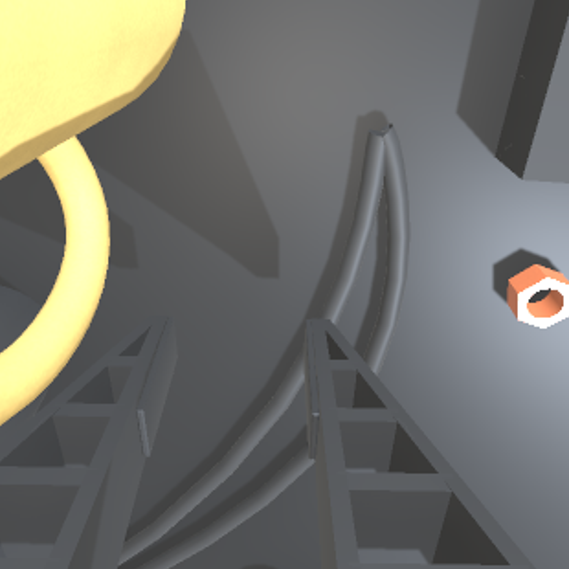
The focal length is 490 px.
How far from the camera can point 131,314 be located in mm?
168

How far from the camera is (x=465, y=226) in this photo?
0.145 meters

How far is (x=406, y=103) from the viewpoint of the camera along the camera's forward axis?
0.127 m

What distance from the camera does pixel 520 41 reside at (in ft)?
0.385

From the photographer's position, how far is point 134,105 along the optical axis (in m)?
0.130

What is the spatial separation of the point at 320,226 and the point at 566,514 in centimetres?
16.4

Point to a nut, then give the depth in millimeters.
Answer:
(544, 307), 155 millimeters

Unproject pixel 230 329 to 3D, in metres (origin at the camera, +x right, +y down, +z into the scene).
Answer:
(-0.019, 0.015, 0.170)

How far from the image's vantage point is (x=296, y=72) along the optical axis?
124 mm

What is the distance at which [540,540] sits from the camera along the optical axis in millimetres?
220

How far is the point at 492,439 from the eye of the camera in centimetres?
19.1

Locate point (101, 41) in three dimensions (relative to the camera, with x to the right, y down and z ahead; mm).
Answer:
(-29, -39, 73)
